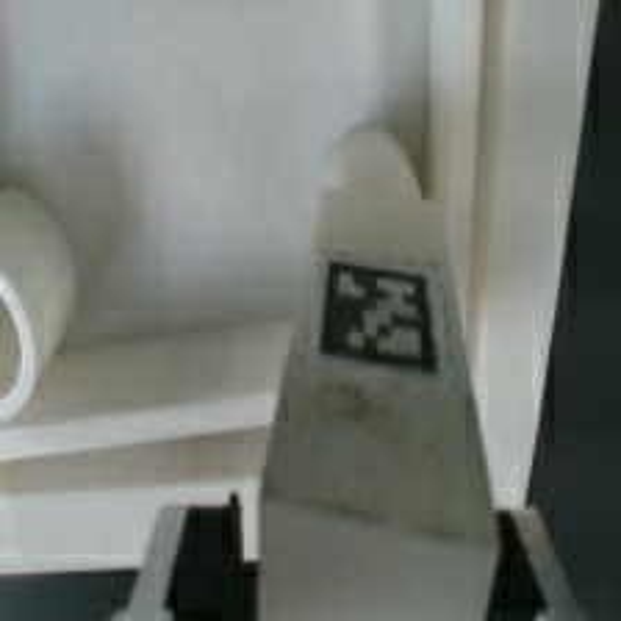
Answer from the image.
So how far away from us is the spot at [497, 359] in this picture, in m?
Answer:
I'd say 0.126 m.
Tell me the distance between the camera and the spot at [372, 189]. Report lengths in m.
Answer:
0.123 m from the camera.
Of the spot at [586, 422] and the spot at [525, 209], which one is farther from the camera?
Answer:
It's the spot at [586, 422].
